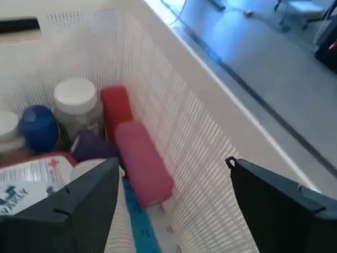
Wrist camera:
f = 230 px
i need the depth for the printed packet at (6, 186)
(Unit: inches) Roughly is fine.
about 7 in

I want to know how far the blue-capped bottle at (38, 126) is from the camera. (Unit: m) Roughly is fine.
about 0.27 m

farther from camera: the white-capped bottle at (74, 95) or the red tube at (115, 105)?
the red tube

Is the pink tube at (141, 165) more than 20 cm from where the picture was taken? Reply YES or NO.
YES

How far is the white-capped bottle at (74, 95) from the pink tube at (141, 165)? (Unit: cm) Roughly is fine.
about 12 cm

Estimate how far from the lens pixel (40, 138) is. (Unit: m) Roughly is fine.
about 0.27 m

